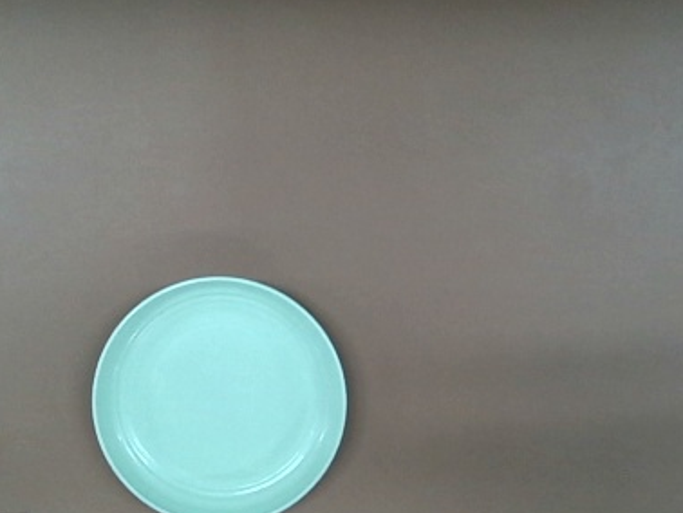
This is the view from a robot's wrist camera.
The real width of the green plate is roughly 20.1cm.
